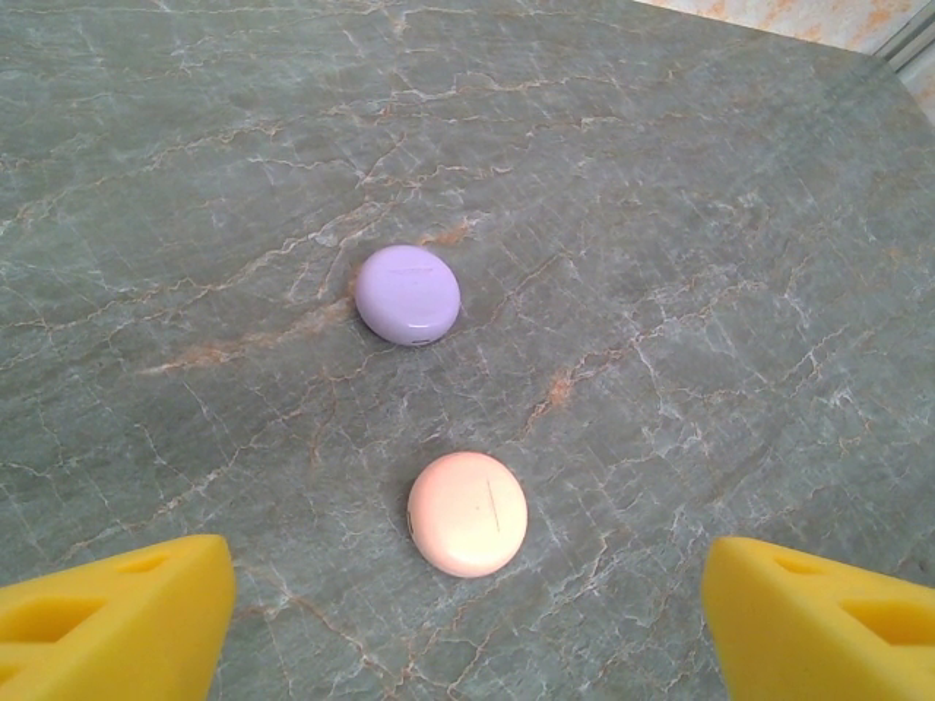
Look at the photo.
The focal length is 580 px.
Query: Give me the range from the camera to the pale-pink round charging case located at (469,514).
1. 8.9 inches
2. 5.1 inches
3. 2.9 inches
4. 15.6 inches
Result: 1
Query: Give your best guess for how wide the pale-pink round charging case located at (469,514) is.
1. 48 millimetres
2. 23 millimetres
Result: 1
